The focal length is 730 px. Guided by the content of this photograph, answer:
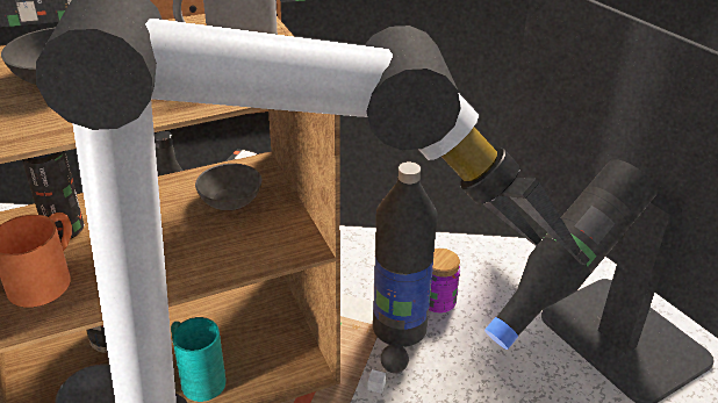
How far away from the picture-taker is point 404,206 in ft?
3.331

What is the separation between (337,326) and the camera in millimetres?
1026

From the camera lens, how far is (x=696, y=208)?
98.1cm

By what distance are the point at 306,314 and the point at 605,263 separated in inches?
21.67

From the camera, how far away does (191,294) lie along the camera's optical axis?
890 mm

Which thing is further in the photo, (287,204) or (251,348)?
(251,348)

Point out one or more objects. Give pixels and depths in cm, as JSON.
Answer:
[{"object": "can", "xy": [54, 189], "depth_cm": 91.2}, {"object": "bowl", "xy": [87, 397], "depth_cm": 105.8}, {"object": "jar", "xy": [444, 280], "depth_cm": 117.4}, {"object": "bottle", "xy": [403, 260], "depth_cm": 105.3}]

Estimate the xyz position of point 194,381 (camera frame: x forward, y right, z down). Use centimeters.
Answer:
(103.6, -23.3, 25.5)

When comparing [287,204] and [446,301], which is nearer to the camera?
[287,204]

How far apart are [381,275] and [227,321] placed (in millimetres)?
280

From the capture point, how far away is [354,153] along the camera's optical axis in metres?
2.749

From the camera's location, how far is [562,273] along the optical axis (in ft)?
2.476

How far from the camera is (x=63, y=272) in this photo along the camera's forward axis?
0.880 m

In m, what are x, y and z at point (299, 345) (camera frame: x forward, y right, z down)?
(1.151, -0.094, 0.226)

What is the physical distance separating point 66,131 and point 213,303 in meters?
0.551

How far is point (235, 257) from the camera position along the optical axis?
946 millimetres

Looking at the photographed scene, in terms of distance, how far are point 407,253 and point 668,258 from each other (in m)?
0.365
